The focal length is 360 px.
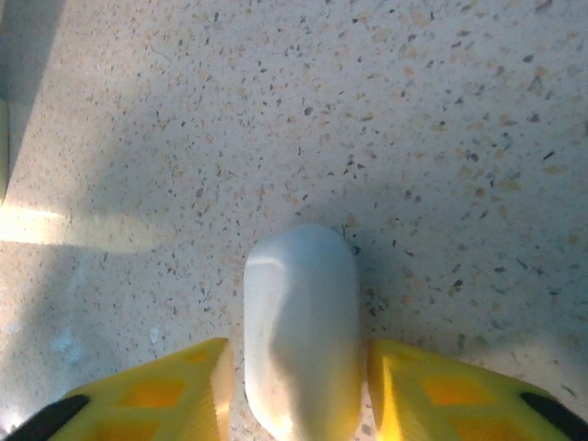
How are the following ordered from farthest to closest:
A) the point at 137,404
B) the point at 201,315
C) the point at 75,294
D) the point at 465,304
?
1. the point at 75,294
2. the point at 201,315
3. the point at 465,304
4. the point at 137,404

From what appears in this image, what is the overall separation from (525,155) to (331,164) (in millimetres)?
56

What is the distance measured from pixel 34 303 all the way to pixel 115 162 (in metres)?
0.135

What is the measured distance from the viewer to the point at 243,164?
14.7cm

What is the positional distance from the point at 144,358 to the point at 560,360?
0.165 metres

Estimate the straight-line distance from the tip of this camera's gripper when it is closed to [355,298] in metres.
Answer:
0.021

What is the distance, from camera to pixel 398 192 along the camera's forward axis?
10.7 cm

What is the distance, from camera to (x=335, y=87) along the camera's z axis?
0.406 feet

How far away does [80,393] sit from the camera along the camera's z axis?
0.215 ft

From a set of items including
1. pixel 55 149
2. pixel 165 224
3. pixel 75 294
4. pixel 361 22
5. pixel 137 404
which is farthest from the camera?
pixel 55 149

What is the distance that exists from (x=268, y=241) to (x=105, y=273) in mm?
143

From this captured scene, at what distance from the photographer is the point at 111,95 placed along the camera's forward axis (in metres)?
0.223

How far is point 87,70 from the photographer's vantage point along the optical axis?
0.248 m

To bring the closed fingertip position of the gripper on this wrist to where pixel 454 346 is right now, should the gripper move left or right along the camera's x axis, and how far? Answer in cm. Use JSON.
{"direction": "right", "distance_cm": 4.0}

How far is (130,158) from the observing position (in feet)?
0.658

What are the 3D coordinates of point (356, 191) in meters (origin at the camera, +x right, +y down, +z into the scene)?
(0.020, -0.010, 0.115)

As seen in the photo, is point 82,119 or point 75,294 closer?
point 75,294

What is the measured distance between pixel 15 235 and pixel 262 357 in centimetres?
30.7

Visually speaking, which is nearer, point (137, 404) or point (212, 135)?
point (137, 404)

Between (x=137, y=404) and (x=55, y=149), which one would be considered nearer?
(x=137, y=404)

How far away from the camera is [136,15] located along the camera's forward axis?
215mm

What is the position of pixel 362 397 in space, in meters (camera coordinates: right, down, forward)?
(0.020, 0.051, 0.105)

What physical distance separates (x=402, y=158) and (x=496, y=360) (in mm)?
59

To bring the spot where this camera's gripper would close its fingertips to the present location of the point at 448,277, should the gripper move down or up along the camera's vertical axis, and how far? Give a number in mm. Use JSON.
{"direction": "up", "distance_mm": 20}

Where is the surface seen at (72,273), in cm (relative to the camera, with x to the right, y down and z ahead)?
(-14.3, 3.1, 22.9)

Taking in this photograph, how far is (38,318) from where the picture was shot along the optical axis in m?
0.253

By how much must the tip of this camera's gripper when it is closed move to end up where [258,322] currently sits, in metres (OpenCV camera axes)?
(-0.011, -0.008, 0.005)
